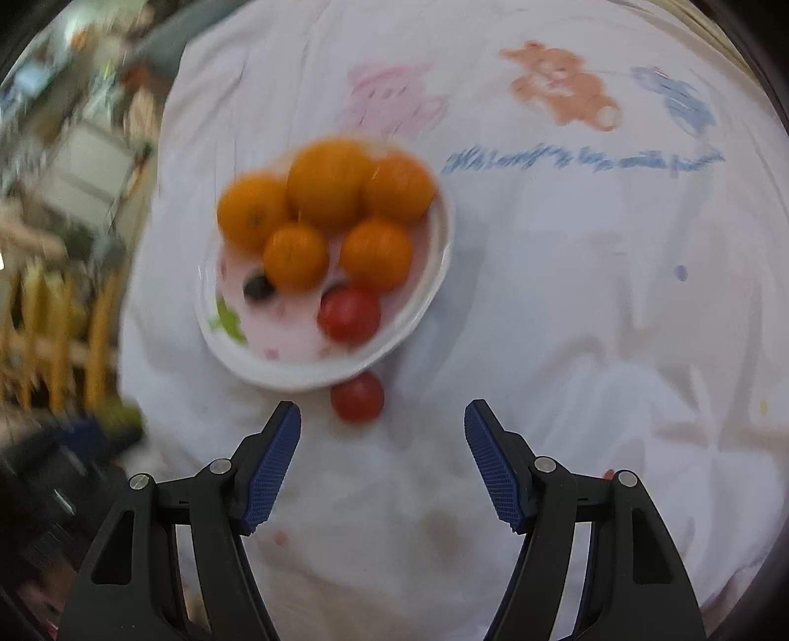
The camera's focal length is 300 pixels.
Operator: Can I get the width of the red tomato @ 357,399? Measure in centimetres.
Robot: 3.0 cm
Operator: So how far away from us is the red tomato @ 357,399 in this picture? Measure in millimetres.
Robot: 164 mm
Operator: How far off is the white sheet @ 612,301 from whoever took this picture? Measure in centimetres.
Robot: 13.9 cm
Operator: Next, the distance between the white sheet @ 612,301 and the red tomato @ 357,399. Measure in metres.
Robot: 0.158 m
